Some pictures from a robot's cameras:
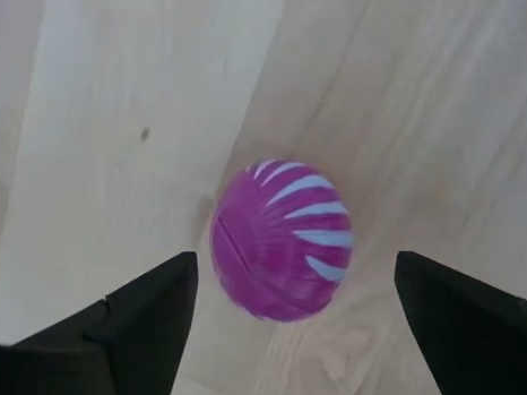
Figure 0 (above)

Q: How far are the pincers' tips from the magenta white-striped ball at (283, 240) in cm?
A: approximately 1.0 cm
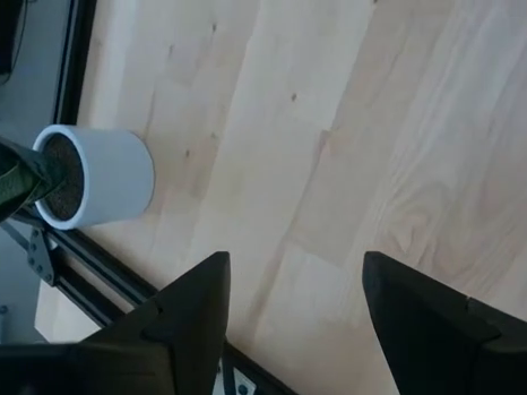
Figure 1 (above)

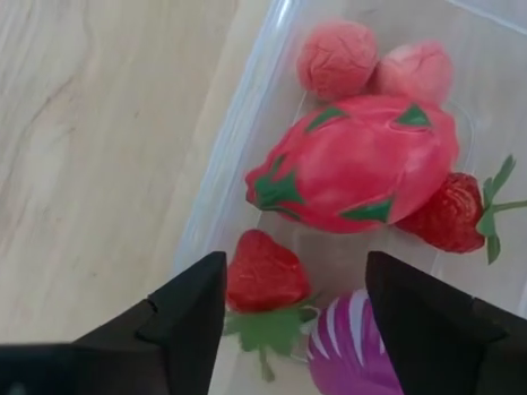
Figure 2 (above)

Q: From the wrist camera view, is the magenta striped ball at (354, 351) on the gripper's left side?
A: no
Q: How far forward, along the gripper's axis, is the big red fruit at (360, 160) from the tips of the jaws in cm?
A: approximately 1.4 cm
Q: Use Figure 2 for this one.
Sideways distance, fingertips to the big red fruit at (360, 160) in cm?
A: right by 1.8 cm
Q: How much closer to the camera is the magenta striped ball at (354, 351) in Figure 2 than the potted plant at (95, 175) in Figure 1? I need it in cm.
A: 19.4 cm
